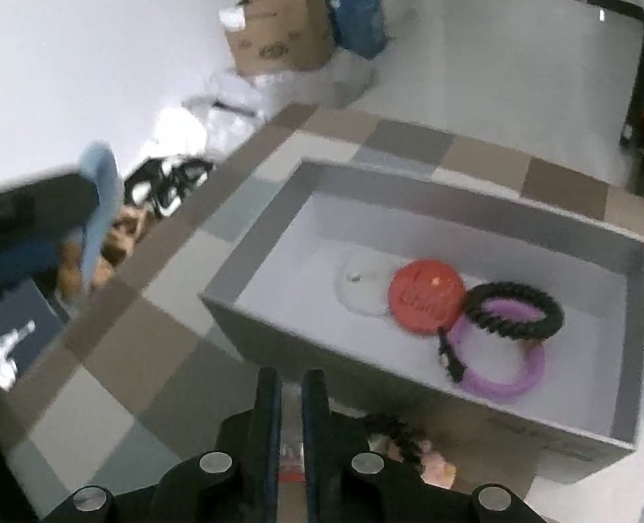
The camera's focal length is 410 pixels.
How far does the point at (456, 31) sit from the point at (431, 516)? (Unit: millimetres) Roughly 1720 mm.
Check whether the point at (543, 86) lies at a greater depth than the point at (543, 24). No.
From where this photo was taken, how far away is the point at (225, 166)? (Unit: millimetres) 327 mm, roughly.
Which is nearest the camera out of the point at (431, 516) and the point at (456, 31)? It's the point at (431, 516).
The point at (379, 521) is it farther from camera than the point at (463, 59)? No.
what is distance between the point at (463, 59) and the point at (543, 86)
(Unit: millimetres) That's roughly 297 mm.
